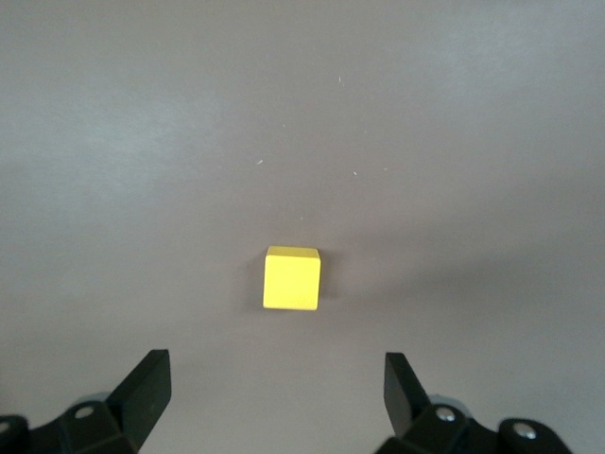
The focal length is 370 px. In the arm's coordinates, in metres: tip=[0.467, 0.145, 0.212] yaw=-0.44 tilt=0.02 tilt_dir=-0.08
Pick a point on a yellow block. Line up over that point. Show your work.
Yellow block: pixel (290, 267)
Spot straight below the gripper: (287, 275)
Gap right in the picture ~ 0.003 m
Gap up in the picture ~ 0.007 m
Picture right, in the arm's axes = (cos(yaw), sin(yaw)) = (cos(-0.44), sin(-0.44)) = (0.905, -0.426)
Picture up, in the arm's axes = (-sin(yaw), cos(yaw)) = (0.426, 0.905)
Move = gap right * picture right + gap up * picture up = 0.003 * (0.905, -0.426) + 0.007 * (0.426, 0.905) = (0.006, 0.005) m
Target = tip + move = (0.467, 0.145) + (0.006, 0.005) = (0.473, 0.150) m
Length of the move = sqrt(0.006**2 + 0.005**2) = 0.008 m
Lined up already (within 0.02 m)? 0.008 < 0.02, so yes
